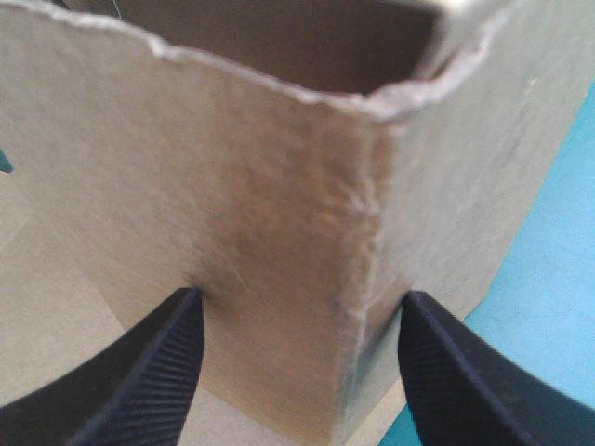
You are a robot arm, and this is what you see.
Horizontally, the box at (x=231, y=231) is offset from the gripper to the left.
